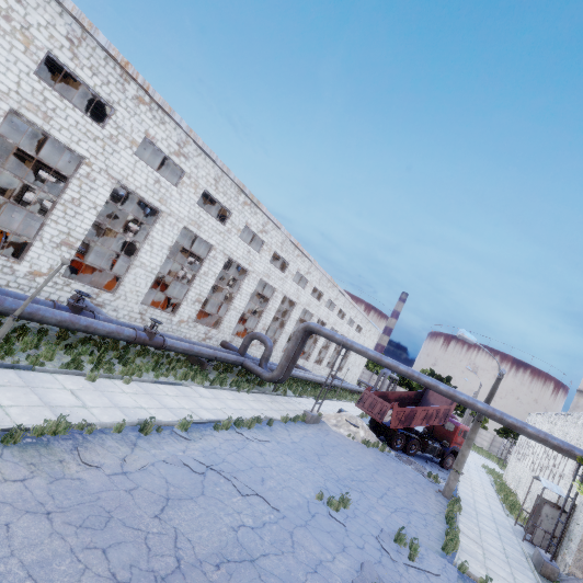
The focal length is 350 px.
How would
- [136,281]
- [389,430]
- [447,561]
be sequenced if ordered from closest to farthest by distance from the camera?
1. [447,561]
2. [136,281]
3. [389,430]

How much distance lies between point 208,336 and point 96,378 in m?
14.5

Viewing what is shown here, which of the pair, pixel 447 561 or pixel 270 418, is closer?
pixel 447 561

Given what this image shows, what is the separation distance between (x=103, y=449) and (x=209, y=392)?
27.9ft

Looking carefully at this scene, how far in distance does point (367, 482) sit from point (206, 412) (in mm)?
7474

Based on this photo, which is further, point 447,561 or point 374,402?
point 374,402

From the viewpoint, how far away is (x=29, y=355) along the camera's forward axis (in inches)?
430

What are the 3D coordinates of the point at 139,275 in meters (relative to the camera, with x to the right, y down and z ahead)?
(-8.27, -0.86, 19.75)

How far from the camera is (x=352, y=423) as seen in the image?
2247 cm

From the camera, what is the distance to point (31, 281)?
618 inches

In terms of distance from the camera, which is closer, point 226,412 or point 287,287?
point 226,412

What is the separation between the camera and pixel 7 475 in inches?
245

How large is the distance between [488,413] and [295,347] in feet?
35.9

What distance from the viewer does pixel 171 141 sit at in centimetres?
1847

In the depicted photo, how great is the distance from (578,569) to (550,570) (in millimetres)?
2784

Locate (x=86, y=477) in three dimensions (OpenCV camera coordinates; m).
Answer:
(-4.01, 3.65, 7.07)

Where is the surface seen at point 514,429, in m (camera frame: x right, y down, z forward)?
(10.39, 6.39, 15.66)

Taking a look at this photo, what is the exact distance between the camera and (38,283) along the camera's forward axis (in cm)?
1595

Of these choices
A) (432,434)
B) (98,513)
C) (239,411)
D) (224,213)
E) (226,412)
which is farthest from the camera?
(224,213)

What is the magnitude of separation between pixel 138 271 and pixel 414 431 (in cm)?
2189

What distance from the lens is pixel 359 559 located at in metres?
8.67

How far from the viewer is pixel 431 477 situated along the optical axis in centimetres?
2121

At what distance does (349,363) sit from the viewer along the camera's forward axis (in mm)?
55055
